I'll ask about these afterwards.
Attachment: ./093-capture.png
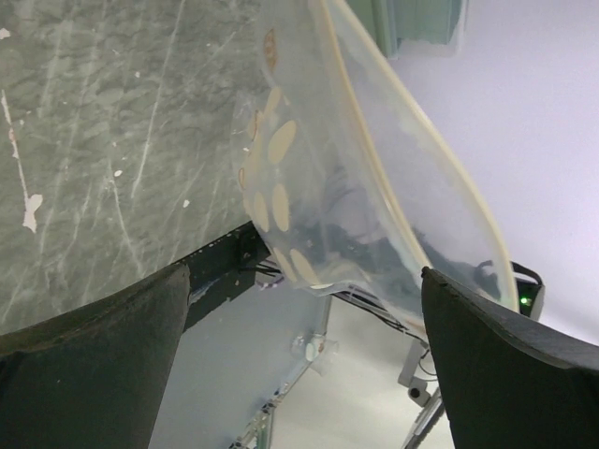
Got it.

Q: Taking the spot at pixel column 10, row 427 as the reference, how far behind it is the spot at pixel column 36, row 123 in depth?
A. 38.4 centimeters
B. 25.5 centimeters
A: B.
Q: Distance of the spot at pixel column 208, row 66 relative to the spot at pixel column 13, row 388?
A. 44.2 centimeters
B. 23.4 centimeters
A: A.
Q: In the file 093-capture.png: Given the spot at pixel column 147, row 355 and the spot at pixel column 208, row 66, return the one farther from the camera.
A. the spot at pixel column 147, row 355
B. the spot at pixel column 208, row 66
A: B.
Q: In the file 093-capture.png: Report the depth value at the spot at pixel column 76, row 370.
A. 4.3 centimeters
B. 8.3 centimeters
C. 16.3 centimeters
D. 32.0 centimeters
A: B.
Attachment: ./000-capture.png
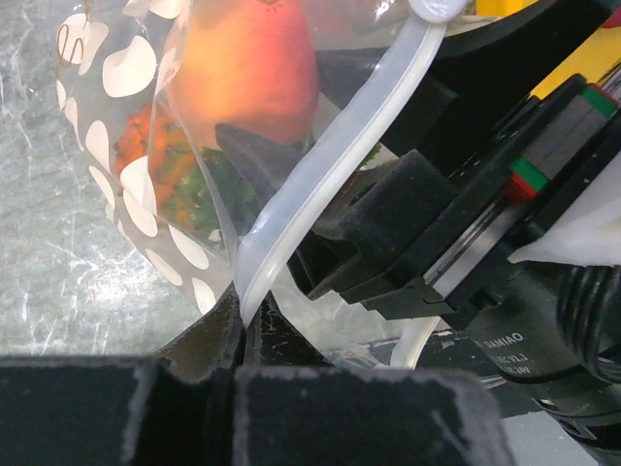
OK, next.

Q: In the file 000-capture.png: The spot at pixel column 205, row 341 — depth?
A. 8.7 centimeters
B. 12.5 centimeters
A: A.
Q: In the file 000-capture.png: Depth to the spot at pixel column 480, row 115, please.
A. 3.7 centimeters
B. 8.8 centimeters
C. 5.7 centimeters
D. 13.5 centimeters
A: D.
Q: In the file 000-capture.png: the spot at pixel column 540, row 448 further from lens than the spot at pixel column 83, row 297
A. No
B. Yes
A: B.
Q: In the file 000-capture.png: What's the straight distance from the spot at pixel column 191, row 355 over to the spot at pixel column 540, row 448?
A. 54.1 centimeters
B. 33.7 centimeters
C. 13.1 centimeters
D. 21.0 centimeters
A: A.
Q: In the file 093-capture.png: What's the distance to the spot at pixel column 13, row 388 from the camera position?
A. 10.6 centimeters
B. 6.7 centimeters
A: B.
